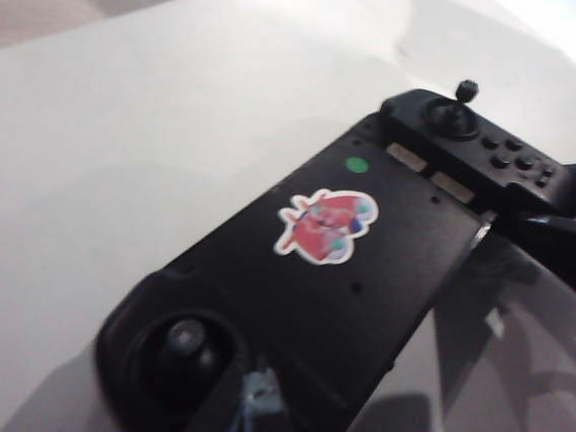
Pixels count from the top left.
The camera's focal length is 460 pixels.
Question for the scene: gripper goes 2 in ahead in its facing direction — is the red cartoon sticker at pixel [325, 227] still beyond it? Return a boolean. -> True
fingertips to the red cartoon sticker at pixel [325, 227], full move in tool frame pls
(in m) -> 0.022 right, then 0.025 down, then 0.092 forward
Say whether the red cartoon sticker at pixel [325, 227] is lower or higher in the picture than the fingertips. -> Higher
